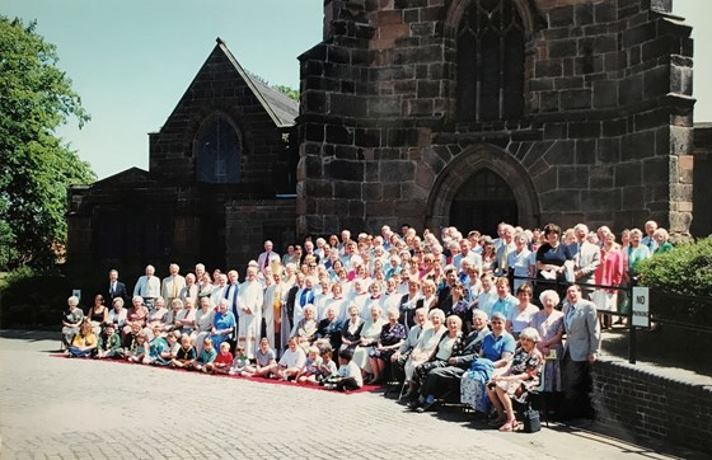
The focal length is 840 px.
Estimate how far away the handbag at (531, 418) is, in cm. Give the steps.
Edges: (530, 407), (530, 433)
Actual size ~ 32.2 cm
Size in the image = 433 - 407 = 26 px
Distance = focal length * actual size / size in the image = 840 * 32.2 / 26 = 1040.3 cm
